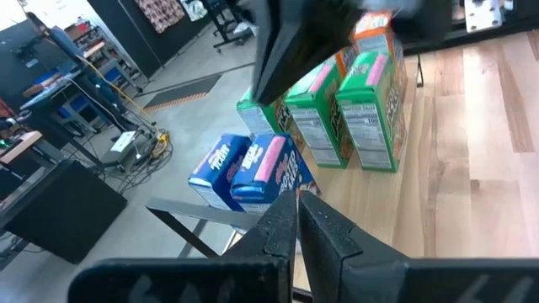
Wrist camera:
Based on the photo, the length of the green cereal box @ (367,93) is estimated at 13.8 centimeters.
